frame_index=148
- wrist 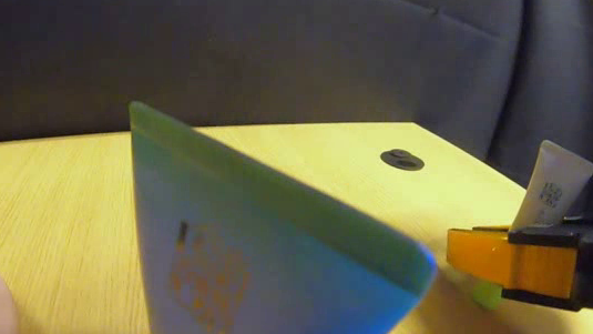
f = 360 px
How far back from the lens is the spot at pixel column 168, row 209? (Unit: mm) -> 62 mm.
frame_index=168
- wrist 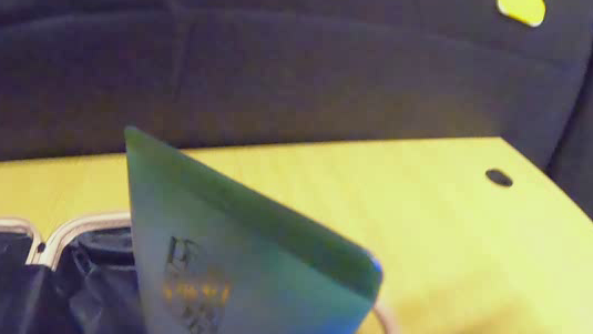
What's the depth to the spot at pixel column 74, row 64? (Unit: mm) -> 349 mm.
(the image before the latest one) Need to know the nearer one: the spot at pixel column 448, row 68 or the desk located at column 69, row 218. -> The desk located at column 69, row 218.
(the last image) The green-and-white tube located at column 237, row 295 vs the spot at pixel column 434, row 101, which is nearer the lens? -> The green-and-white tube located at column 237, row 295.
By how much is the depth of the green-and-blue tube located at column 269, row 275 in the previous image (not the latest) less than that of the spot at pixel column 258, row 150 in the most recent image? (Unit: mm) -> 504 mm.
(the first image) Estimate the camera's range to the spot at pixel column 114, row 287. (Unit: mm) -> 192 mm.
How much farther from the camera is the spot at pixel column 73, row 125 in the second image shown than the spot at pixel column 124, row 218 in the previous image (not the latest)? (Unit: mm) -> 153 mm.
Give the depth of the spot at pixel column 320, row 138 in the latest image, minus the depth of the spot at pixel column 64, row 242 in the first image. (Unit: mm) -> 358 mm.
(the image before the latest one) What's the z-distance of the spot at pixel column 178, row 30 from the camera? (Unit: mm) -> 350 mm.
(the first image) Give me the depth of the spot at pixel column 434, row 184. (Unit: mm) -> 405 mm.
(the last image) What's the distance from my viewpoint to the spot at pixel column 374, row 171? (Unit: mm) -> 557 mm.
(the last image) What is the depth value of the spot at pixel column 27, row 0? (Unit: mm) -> 266 mm.
